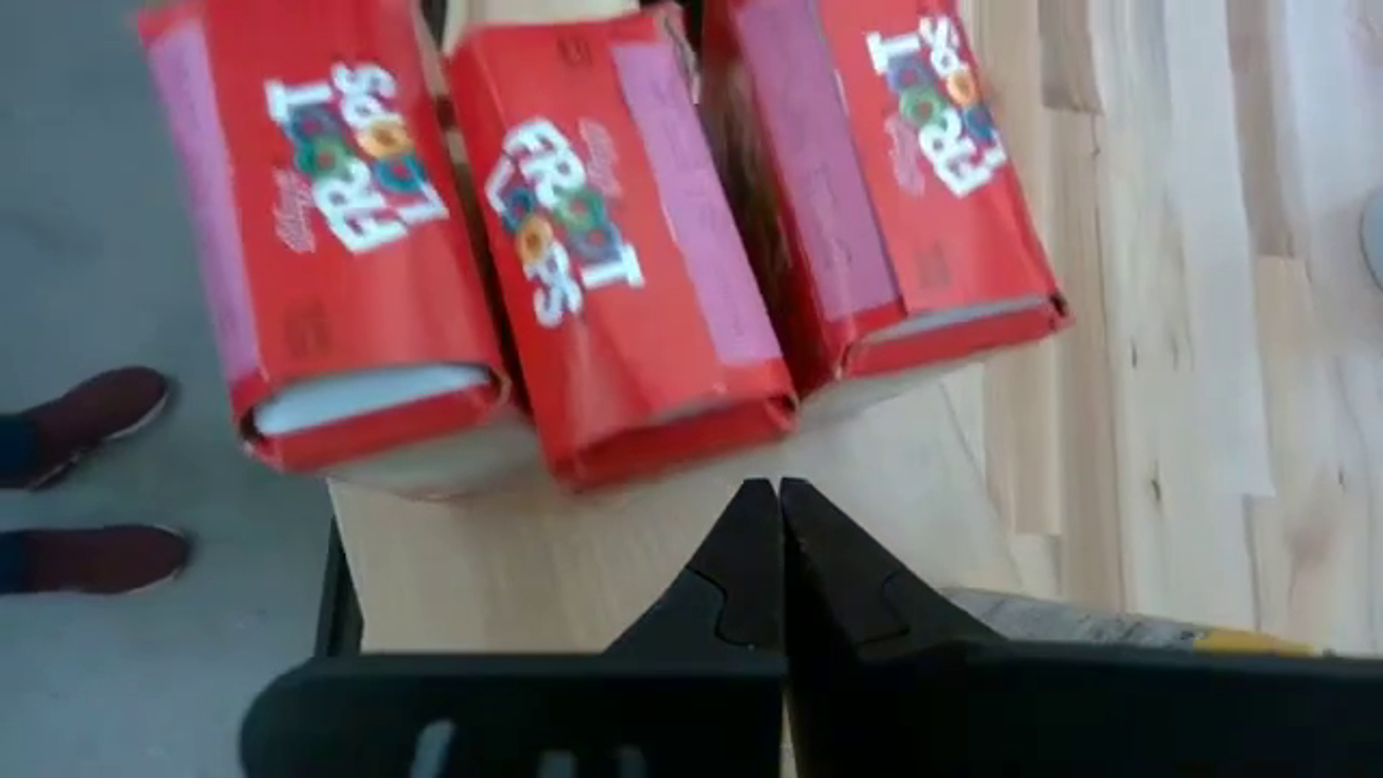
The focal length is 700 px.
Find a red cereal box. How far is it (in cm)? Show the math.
Pixel: (655, 370)
Edges: (497, 270), (726, 206)
Span in the image = √((726 - 497)² + (270 - 206)²) = 238 px
Physical span ≈ 3.4 cm
Depth = focal length · physical span / span in the image = 700 · 3.4 / 238 = 10.0 cm
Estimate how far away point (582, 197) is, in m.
0.096
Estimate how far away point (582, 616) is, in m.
0.206
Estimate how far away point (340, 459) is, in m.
0.096
